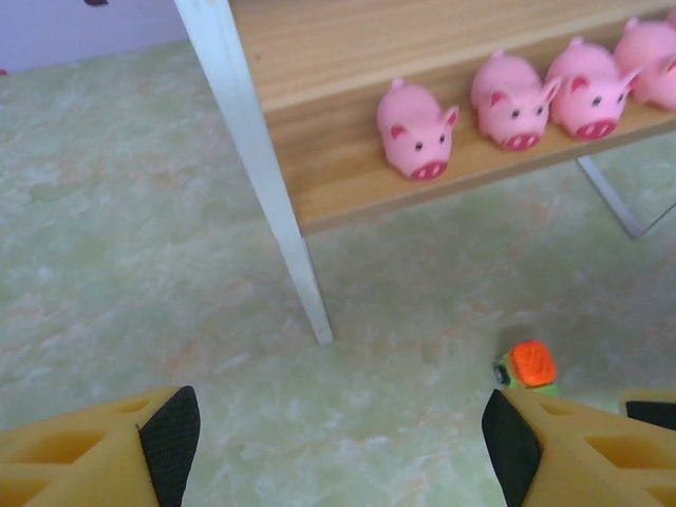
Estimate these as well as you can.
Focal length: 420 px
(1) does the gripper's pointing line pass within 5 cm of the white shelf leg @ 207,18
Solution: no
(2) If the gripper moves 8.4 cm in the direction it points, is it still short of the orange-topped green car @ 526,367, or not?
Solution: yes
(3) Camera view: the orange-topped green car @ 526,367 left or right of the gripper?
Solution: right
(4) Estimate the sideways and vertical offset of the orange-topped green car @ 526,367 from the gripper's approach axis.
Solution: right by 12.2 cm, down by 12.9 cm
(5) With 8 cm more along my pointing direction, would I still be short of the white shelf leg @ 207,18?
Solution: no
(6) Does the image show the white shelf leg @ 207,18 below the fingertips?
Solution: no
